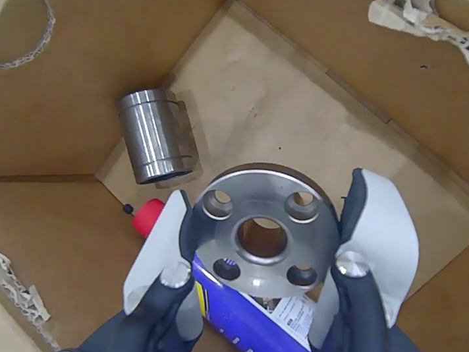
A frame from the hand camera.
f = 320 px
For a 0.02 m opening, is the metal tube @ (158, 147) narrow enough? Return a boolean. False
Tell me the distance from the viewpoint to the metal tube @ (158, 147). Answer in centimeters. Roughly 25.1 cm.
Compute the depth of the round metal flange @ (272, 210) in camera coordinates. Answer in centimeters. Roughly 11.4 cm.
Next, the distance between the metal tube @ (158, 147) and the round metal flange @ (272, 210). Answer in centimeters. Roughly 16.5 cm.
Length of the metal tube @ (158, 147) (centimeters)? Roughly 7.4 cm.
